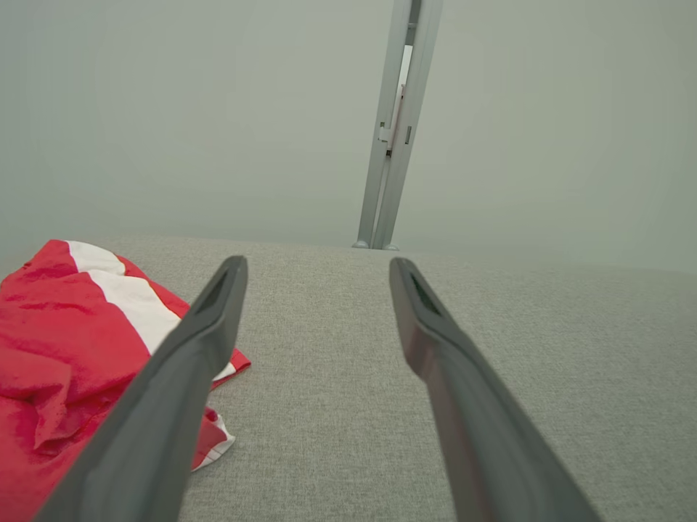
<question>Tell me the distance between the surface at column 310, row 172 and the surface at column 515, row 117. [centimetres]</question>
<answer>Close to 42.4 centimetres.</answer>
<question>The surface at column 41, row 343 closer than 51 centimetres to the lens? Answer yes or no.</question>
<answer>yes</answer>
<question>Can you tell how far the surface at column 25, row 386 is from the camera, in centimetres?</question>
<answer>18.0 centimetres, roughly.</answer>
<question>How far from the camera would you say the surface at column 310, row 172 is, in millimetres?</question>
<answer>Around 741 millimetres.</answer>
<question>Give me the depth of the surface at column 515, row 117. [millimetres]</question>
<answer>740 millimetres from the camera.</answer>
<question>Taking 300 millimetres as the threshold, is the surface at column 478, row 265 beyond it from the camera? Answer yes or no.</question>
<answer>yes</answer>
